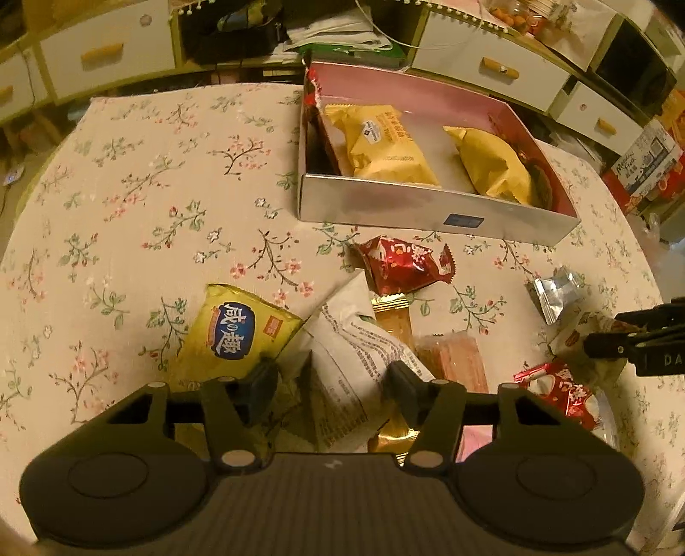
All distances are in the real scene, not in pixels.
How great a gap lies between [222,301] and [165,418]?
0.098m

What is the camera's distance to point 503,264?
0.237m

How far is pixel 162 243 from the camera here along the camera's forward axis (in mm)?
198

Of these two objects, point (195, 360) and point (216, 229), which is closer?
point (195, 360)

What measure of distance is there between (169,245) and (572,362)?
31.4cm

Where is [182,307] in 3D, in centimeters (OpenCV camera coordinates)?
(-9.2, 0.9, 18.1)

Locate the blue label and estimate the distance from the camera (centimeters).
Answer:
[233, 331], 15.7 centimeters

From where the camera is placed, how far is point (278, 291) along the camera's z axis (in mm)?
198

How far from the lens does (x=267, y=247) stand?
0.691ft

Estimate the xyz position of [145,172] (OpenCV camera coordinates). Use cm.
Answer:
(-16.1, -10.3, 22.6)

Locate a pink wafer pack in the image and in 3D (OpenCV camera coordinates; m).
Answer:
(456, 357), at (0.074, 0.039, 0.178)

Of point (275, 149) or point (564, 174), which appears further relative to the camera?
point (564, 174)

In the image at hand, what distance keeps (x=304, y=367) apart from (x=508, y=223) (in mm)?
202

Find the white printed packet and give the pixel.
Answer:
(355, 355)

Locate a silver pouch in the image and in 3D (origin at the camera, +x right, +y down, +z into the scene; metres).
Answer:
(554, 294), at (0.183, 0.002, 0.217)

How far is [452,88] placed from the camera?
0.976ft

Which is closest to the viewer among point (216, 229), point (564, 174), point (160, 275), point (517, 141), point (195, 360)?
point (195, 360)

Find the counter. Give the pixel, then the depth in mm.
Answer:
(141,180), 221 mm

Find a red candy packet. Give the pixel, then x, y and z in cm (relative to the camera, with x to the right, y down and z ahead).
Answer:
(405,265), at (4.4, -1.6, 19.2)

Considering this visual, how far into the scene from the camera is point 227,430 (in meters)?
0.069

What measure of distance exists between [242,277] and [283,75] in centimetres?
64.5

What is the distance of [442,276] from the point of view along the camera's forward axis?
0.197 metres

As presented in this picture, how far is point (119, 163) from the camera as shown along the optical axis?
0.229 metres
